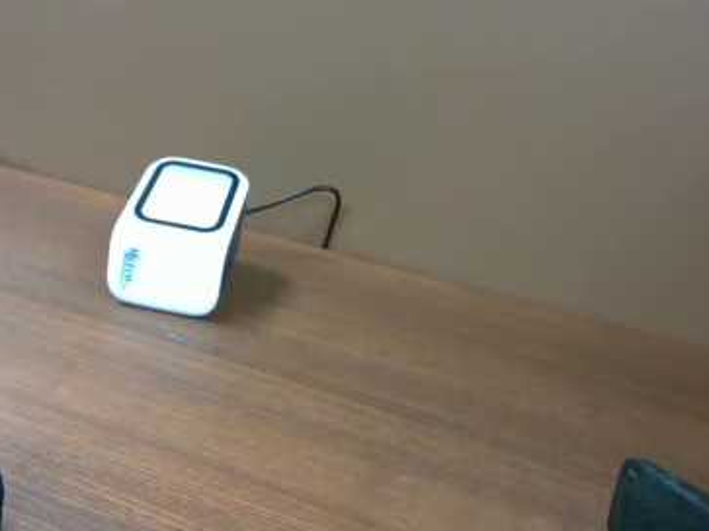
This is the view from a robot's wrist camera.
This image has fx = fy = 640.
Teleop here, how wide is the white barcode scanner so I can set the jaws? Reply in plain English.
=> The white barcode scanner is approximately 92 mm in width.
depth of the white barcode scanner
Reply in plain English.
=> The distance between the lens and the white barcode scanner is 496 mm.
